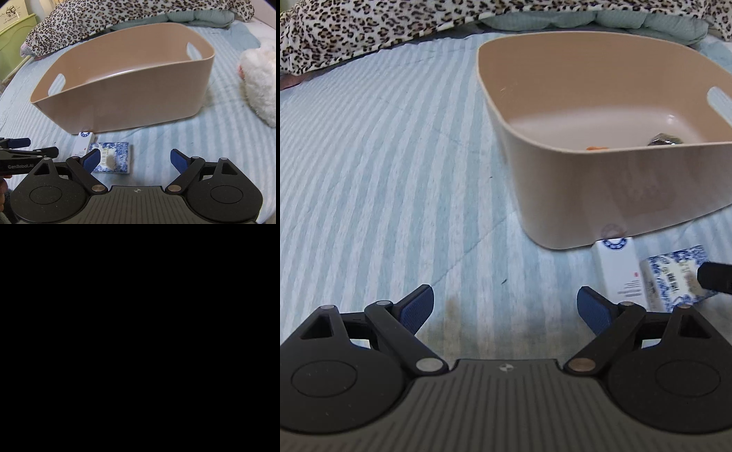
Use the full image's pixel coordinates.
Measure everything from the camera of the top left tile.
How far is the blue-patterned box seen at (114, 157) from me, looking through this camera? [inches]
Around 6.9 in.

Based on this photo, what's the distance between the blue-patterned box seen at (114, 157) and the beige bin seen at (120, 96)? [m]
I'd say 0.086 m.

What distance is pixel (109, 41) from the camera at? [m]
That's 0.260 m.

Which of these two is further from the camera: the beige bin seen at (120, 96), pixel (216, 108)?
That's pixel (216, 108).

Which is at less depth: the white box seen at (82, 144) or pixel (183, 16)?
The white box seen at (82, 144), it seems.

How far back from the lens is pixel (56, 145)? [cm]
About 23.2 cm.

